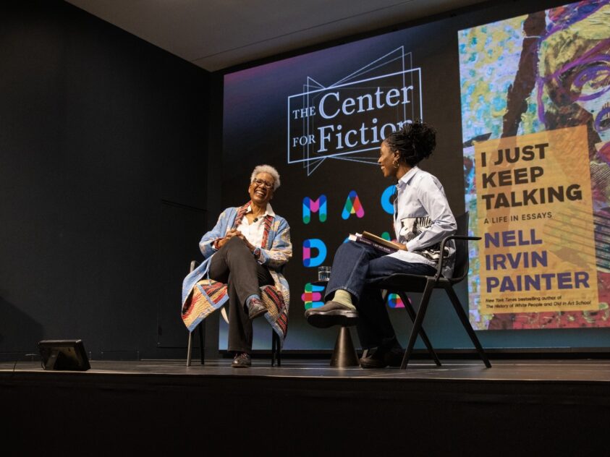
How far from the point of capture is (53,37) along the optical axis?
566 cm

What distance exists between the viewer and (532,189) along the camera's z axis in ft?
16.2

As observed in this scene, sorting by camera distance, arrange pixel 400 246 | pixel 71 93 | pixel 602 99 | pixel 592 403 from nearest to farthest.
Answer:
pixel 592 403, pixel 400 246, pixel 602 99, pixel 71 93

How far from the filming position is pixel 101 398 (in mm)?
2120

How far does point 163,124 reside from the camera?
670 cm

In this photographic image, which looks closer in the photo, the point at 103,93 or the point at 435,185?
the point at 435,185

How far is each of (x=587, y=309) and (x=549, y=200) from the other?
85cm

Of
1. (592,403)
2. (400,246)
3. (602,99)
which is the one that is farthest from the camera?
(602,99)

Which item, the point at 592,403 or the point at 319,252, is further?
the point at 319,252

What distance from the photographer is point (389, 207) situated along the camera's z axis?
18.5 ft

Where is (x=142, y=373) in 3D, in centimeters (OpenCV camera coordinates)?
(-52, 46, 207)

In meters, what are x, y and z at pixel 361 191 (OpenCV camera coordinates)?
(0.51, -0.33, 5.84)

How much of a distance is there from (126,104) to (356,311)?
180 inches

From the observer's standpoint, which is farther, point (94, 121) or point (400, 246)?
point (94, 121)

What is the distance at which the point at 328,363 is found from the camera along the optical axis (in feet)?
14.4

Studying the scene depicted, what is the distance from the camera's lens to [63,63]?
573 cm

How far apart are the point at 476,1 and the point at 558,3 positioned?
0.75 metres

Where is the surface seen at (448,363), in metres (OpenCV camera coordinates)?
(0.91, 0.85, 4.07)

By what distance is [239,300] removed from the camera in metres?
3.00

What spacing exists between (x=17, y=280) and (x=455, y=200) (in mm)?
3608

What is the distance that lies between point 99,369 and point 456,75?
411 cm

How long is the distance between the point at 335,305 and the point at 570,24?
3694 millimetres

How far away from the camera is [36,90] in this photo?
5484mm
